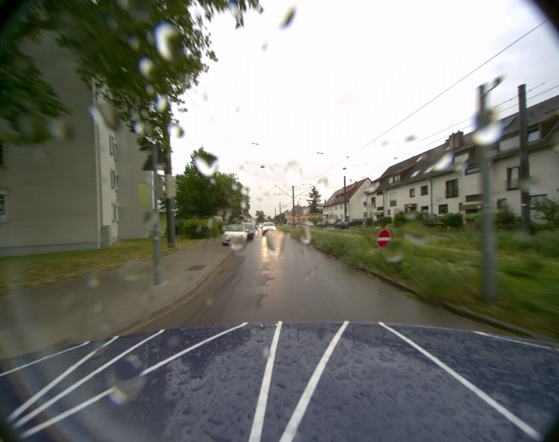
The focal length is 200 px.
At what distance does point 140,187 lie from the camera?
59.1 ft

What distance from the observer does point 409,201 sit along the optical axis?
96.3 ft

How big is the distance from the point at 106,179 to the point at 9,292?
12023 mm

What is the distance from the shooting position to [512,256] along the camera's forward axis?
781 centimetres

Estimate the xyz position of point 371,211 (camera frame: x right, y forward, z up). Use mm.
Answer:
(18309, 39486, 2262)

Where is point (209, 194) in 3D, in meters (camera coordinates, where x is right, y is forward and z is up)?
(-8.71, 24.04, 3.47)

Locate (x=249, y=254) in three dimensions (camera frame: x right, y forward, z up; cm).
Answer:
(-168, 1055, -168)

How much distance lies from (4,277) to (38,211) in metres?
6.93

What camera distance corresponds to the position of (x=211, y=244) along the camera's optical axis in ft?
49.8

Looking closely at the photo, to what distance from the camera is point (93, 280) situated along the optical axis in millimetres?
5909

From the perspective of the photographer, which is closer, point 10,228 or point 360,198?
point 10,228

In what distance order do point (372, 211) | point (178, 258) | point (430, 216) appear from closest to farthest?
point (178, 258) < point (430, 216) < point (372, 211)

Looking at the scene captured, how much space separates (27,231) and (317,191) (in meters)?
72.3

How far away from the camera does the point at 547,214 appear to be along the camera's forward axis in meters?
14.5

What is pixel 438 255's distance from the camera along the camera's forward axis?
7.63 m

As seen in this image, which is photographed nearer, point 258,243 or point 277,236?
point 258,243

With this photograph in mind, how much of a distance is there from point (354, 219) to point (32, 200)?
44.8 meters

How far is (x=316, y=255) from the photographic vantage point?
945cm

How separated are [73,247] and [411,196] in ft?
119

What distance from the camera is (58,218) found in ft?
34.7

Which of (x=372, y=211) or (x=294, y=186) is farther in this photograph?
(x=372, y=211)

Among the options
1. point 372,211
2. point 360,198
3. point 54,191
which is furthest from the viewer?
point 360,198

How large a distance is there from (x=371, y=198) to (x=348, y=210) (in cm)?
1023
